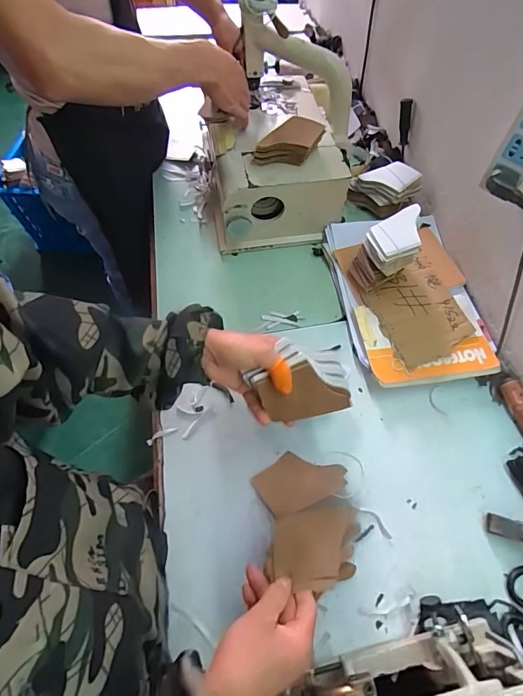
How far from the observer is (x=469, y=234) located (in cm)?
62.6

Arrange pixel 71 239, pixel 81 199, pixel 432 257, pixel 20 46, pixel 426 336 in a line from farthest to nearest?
pixel 71 239
pixel 81 199
pixel 432 257
pixel 426 336
pixel 20 46

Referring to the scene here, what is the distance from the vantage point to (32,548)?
0.282 metres

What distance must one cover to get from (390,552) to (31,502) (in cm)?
41.7

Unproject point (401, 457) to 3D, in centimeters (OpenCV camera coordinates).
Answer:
(20.0, 15.0, 55.9)

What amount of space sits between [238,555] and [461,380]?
0.408 metres

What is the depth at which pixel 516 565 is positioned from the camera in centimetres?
49.9

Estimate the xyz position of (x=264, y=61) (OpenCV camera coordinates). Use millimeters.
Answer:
(6, -539, 677)

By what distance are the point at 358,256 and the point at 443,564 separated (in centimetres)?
44.7

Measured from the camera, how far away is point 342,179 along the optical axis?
0.632m

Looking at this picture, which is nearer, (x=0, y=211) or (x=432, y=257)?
(x=432, y=257)

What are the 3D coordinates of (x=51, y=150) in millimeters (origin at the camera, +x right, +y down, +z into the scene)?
(-368, -353, 687)

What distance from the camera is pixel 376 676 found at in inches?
17.53

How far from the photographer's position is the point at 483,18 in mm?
604

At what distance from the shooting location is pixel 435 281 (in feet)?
2.143

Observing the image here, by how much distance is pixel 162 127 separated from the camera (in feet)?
2.531

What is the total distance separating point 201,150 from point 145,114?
0.517 ft

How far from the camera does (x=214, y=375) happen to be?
463 mm

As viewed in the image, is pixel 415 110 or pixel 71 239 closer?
pixel 415 110

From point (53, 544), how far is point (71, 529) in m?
0.029

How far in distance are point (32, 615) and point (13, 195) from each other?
1551 mm

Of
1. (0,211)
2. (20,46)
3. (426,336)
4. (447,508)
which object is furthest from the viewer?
(0,211)

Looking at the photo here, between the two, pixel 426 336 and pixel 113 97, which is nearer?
pixel 113 97
